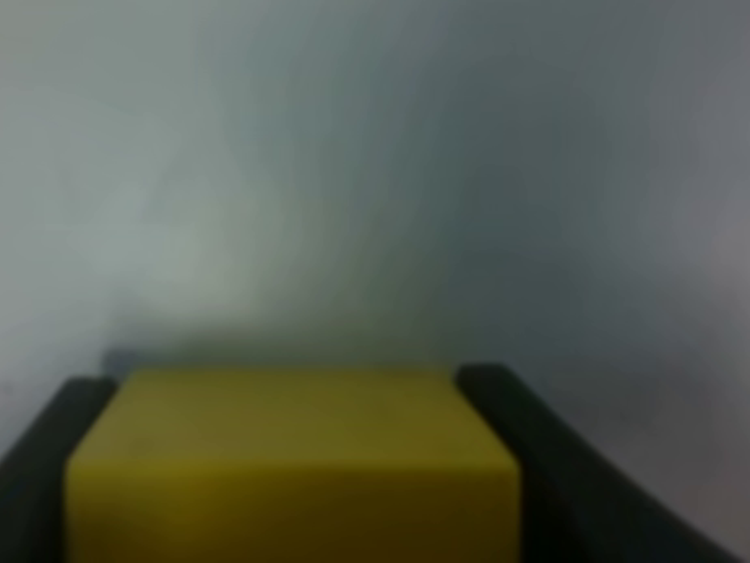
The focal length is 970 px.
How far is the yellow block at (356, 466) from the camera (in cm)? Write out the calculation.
Real size ≈ 4.6 cm
Opposite edges: (67, 466), (517, 466)
Size in the image = 517 - 67 = 450 px
Distance from the camera = focal length · real size / size in the image = 970 · 4.6 / 450 = 9.9 cm
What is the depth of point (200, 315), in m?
0.14
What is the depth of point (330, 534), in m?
0.10
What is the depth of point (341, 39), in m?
0.13
